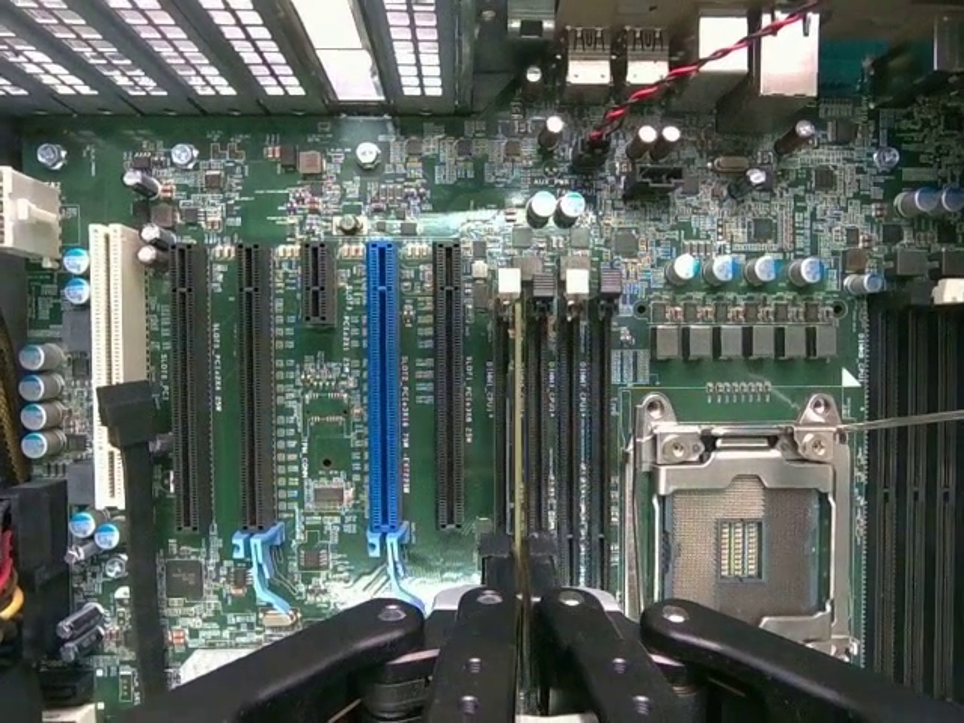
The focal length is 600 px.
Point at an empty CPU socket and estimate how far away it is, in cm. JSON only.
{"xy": [737, 529], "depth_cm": 19.3}
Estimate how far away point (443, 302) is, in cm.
18.2
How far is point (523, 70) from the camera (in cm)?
18.5
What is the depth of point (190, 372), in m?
0.186
